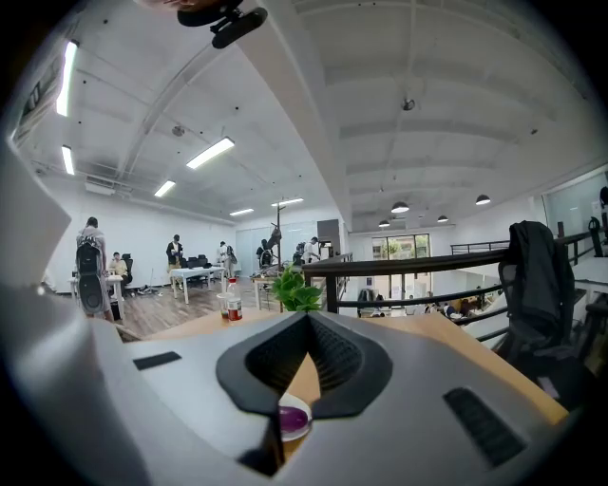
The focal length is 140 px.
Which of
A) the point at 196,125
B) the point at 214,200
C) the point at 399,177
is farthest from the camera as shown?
the point at 214,200

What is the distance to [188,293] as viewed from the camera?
3.090 m

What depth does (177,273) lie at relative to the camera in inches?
96.54

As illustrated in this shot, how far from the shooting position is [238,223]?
6028mm

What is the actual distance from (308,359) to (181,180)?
5.498 metres

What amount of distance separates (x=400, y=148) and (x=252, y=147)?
3480 mm

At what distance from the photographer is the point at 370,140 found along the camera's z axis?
8.506 ft

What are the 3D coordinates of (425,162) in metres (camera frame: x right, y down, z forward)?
(3.311, -2.199, 3.025)

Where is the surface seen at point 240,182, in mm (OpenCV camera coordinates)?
(-2158, -1938, 4296)

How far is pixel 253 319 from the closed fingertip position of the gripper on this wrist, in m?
0.652

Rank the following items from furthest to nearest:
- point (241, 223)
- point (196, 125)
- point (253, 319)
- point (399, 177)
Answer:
point (241, 223)
point (399, 177)
point (196, 125)
point (253, 319)

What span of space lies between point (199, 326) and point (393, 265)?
955 mm

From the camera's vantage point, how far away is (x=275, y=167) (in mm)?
3723

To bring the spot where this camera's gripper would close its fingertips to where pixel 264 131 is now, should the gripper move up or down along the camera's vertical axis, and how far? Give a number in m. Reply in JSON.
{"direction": "up", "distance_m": 2.287}

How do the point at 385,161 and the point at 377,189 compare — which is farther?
the point at 377,189

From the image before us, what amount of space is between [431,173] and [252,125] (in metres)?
4.974

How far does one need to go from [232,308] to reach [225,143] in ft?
7.339

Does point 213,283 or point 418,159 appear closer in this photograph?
point 418,159

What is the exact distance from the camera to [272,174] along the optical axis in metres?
4.032

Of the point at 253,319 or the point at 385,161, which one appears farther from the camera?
the point at 385,161

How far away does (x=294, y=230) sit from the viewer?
544.6 cm

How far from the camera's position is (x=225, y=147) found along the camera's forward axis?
5.761 feet

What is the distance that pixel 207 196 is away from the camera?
186.95 inches

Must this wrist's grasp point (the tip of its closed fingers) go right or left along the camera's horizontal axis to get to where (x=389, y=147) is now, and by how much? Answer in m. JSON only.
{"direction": "right", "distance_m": 1.934}

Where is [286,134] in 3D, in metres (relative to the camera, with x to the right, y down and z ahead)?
(-0.418, -2.247, 2.584)

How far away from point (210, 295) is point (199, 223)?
10.751 ft

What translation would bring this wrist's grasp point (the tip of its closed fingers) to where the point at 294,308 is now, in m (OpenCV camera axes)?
(-0.039, 0.197, 0.394)
